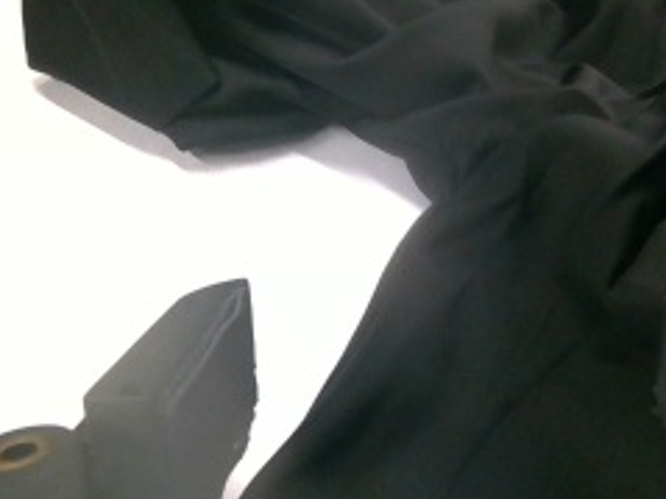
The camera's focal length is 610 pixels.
Query: which is nearer, the point at (555, 260) or the point at (620, 9)
(A) the point at (620, 9) (B) the point at (555, 260)
Result: B
Query: Which is farther away in this picture, the point at (355, 386) or the point at (32, 383)?
(A) the point at (32, 383) (B) the point at (355, 386)
Result: A
Query: Tell me how far into the scene the point at (508, 171) sits, measured from the camera.
(A) 6.9 centimetres (B) 14.9 centimetres
Result: B
Query: How far is the point at (98, 302) from me, looking through this camera?
(A) 27.9 centimetres (B) 17.7 centimetres
Result: B
Query: From where this photo was taken, how far away is the point at (110, 263)?
(A) 35.0 centimetres (B) 18.6 centimetres
Result: B
Query: distance the point at (508, 171) and the point at (98, 302)
(A) 17.4 centimetres (B) 11.8 centimetres
Result: B
